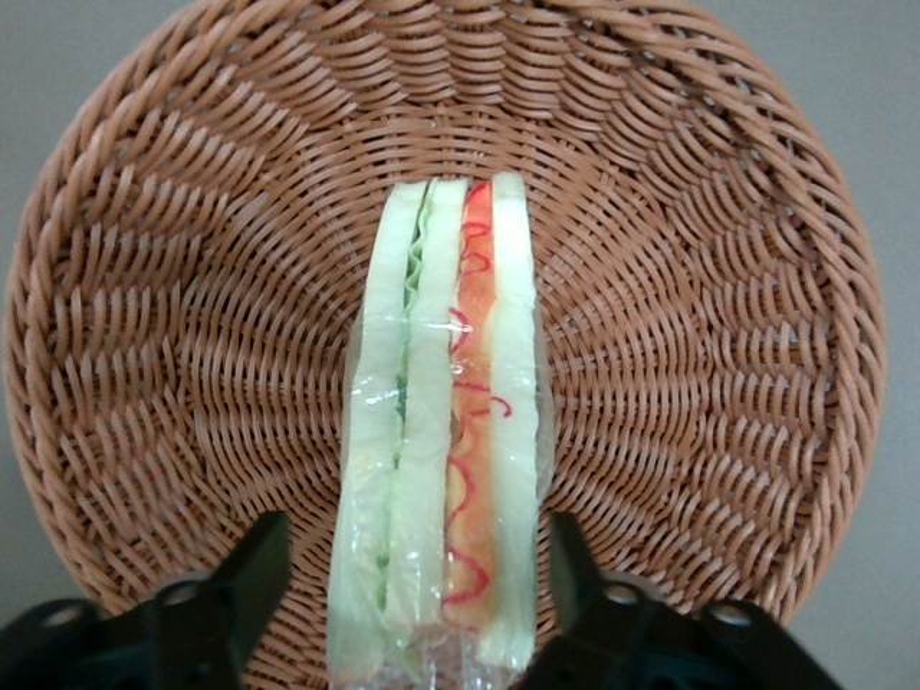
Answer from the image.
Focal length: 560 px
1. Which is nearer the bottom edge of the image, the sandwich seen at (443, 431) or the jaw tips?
the jaw tips
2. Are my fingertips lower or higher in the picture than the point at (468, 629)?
higher
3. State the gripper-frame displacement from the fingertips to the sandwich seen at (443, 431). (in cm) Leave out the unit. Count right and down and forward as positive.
(0.7, -3.6, -1.7)
